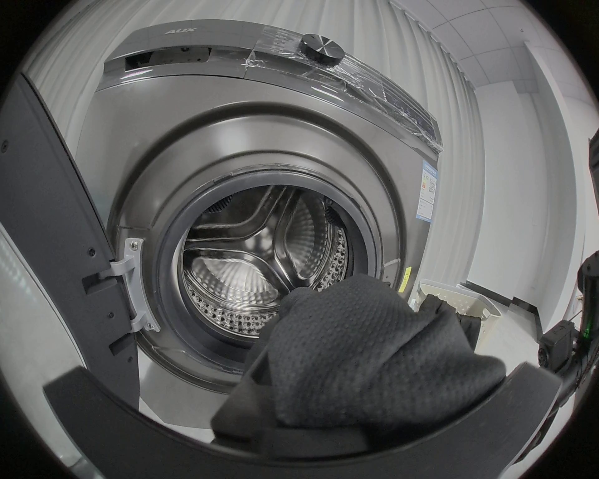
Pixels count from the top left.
The drum at pixel (262,262) sits forty-nine centimetres from the camera.
Measured in 3D, the distance from the drum at pixel (262,262) to the point at (165,139) is forty-one centimetres.
The nearer to the camera, of the point at (165,139) and the point at (271,207), is the point at (165,139).
Taking depth into account, the point at (366,158) and the point at (293,274) are forty-three centimetres apart.
In the real scene, the point at (424,133) and the point at (271,207) are separated by forty centimetres, point to point.
Comparing the point at (161,273) with the point at (424,133), the nearer to the camera is the point at (161,273).
The direct distance between the point at (161,273) and the point at (368,162) works out to thirty centimetres.
